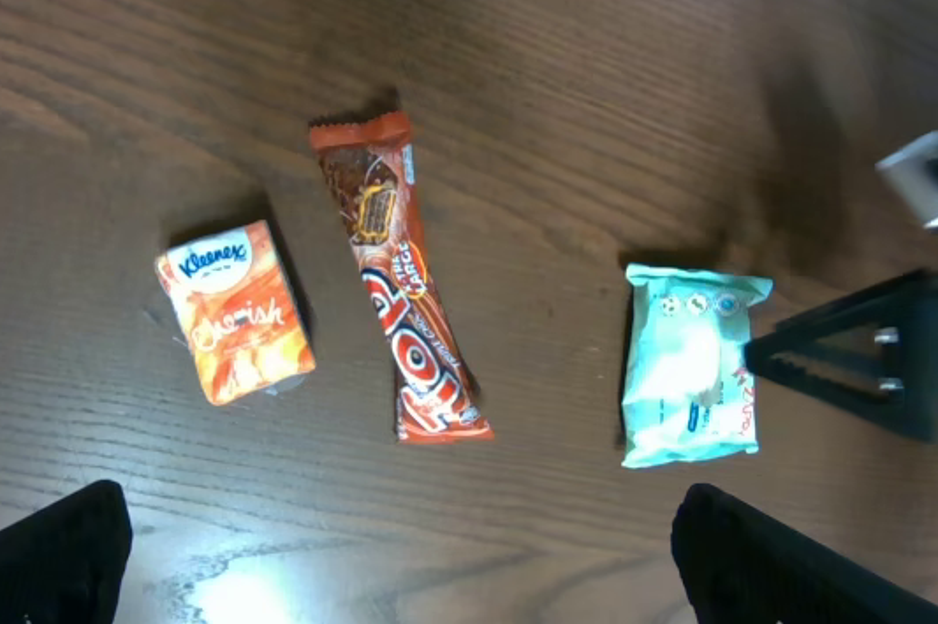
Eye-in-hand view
From the camera's view, which side of the packet at x=690, y=384 should I push, right or left, to slide it away from the long orange-brown snack bar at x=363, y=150?
[A] left
[B] right
[A] left

Which way does the packet at x=690, y=384 slide in the picture if it's pulled away from the long orange-brown snack bar, left or right?
[A] left
[B] right
[B] right

